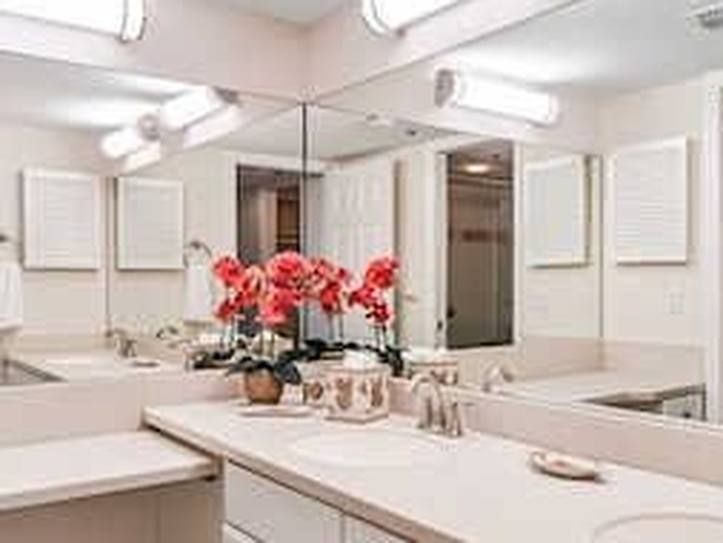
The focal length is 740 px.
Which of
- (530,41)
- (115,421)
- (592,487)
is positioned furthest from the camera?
(115,421)

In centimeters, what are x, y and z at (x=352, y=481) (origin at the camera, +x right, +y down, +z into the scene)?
(-1, 41, 143)

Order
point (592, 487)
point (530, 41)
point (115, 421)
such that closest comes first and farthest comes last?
point (592, 487)
point (530, 41)
point (115, 421)

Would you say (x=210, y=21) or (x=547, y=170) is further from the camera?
(x=210, y=21)

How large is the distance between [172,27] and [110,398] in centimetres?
118

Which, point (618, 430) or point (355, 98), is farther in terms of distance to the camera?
point (355, 98)

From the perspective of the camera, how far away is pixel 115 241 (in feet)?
7.72

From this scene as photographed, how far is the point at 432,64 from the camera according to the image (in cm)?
218

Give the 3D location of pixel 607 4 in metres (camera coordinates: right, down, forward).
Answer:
(0.57, -0.61, 1.68)

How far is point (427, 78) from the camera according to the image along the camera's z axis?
2.22 meters

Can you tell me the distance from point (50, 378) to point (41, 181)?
1.87 ft

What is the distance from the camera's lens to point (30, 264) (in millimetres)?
2207

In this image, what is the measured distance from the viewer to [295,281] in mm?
2419

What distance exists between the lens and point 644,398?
5.31 feet

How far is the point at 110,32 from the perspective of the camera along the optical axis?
7.35ft

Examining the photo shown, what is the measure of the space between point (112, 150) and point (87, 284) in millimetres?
416

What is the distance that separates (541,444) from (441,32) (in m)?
1.19

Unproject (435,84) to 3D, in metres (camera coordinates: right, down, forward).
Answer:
(0.23, -0.55, 2.19)

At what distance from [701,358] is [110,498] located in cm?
174

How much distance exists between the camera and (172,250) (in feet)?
8.02

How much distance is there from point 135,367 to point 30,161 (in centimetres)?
68

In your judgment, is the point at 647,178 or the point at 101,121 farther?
the point at 101,121

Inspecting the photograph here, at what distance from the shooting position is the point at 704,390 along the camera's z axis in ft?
4.89
